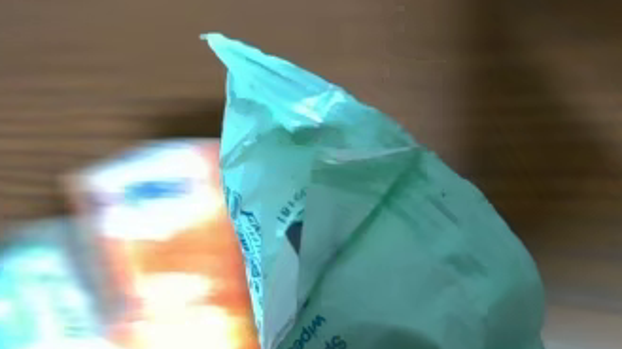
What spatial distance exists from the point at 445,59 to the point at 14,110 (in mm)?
173

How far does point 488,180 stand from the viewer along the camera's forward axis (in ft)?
0.60

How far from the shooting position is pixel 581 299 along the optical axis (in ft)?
0.57

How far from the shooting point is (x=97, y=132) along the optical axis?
239mm

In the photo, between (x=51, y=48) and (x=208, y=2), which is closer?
(x=208, y=2)

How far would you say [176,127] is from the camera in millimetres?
225

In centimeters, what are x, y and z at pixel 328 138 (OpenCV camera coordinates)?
(0.3, -0.5, 9.4)

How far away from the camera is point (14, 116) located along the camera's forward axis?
25.5 cm

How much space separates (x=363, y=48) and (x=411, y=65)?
0.055 feet

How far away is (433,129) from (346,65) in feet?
0.12

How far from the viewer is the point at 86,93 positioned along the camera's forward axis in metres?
0.24

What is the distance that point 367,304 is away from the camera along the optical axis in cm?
7.5

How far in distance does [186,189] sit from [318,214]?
0.380 ft

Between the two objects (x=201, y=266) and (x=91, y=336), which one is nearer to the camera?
(x=201, y=266)

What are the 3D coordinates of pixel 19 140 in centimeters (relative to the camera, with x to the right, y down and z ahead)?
(-11.5, -1.4, 25.4)

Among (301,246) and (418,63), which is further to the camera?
(418,63)

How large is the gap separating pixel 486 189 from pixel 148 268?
0.11 meters

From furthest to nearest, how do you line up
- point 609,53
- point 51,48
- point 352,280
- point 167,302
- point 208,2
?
point 51,48 → point 208,2 → point 167,302 → point 609,53 → point 352,280

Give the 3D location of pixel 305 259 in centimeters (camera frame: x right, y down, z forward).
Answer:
(-0.1, 1.1, 7.9)

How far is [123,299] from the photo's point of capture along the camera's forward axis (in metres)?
0.20

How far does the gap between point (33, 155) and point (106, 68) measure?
4.9 cm

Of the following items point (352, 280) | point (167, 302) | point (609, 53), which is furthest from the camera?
point (167, 302)

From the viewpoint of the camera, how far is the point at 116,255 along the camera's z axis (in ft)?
0.66
